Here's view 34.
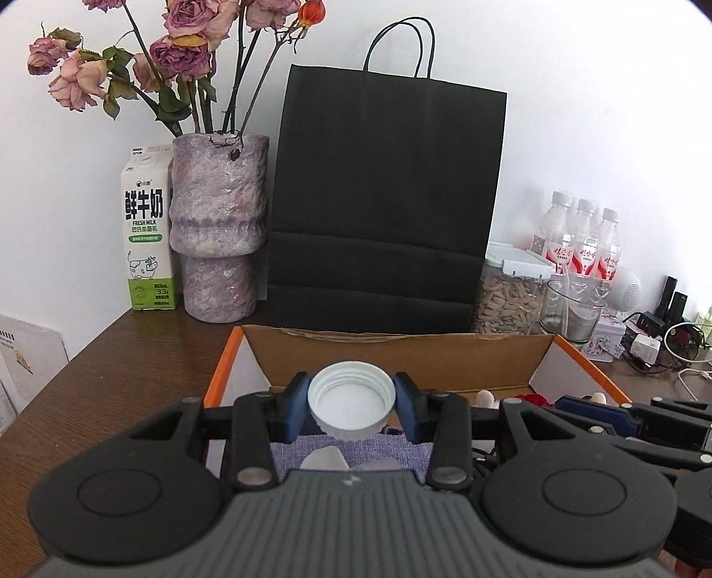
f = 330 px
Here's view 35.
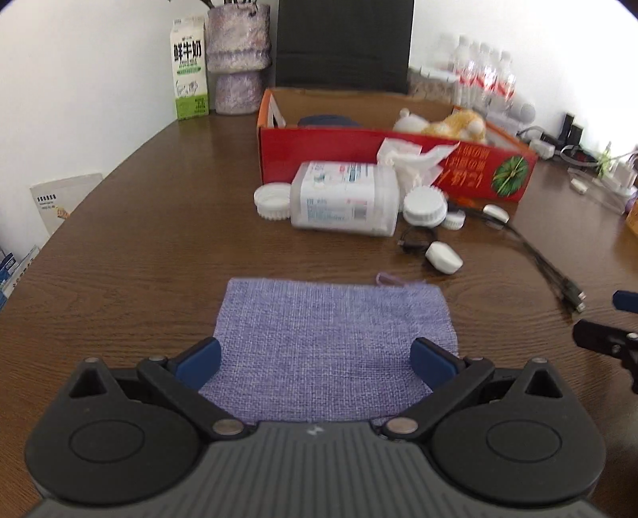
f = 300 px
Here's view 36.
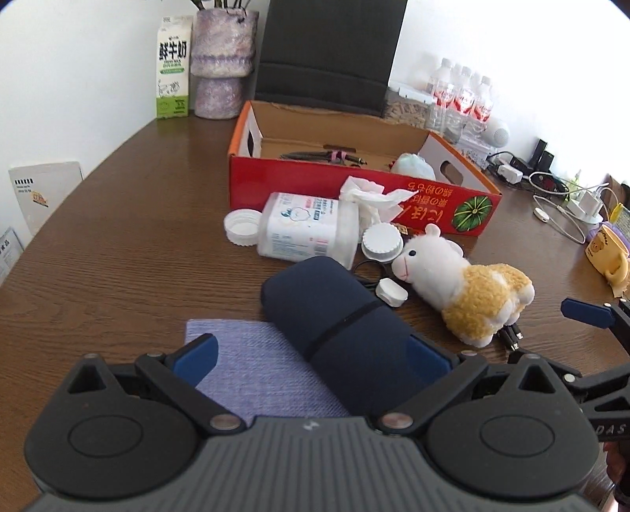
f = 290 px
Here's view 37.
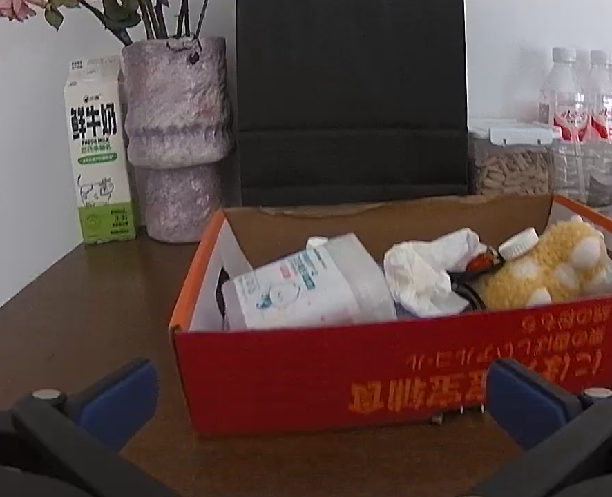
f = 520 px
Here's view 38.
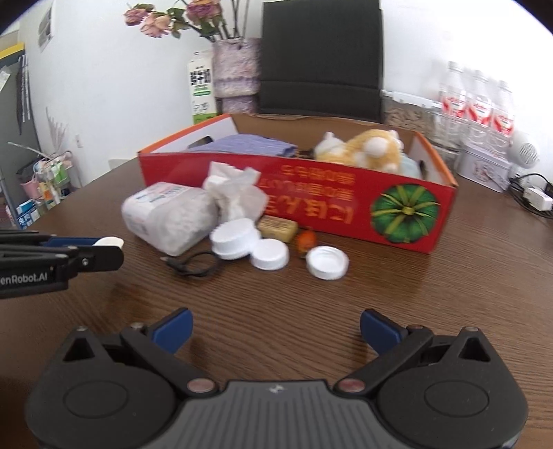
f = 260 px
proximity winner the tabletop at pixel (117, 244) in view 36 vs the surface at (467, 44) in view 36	tabletop at pixel (117, 244) in view 36
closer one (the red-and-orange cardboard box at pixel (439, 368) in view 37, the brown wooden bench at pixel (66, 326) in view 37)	red-and-orange cardboard box
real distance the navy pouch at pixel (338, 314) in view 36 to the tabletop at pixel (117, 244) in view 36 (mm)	225
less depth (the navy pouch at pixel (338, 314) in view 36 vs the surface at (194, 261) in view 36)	navy pouch at pixel (338, 314) in view 36
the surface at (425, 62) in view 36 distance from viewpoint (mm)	542
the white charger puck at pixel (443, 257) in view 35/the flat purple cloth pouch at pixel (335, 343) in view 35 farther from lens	white charger puck
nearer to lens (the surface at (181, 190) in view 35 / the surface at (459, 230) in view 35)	surface at (459, 230) in view 35
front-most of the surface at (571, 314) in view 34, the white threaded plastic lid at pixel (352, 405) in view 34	white threaded plastic lid at pixel (352, 405) in view 34
